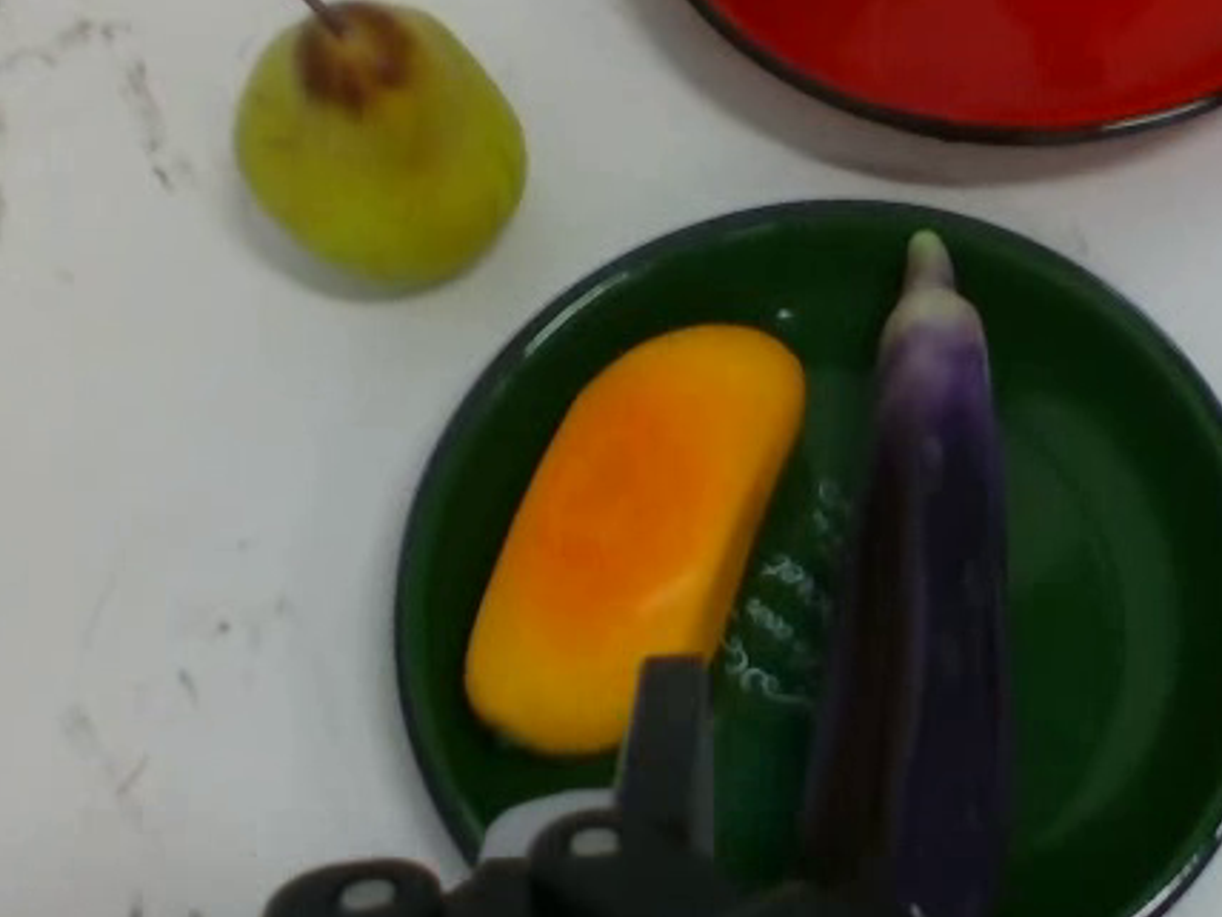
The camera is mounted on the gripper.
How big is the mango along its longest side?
11.8 centimetres
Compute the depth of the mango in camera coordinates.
42.0 centimetres
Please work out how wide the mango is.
5.7 centimetres
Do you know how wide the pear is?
7.7 centimetres
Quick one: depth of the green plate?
45.9 centimetres
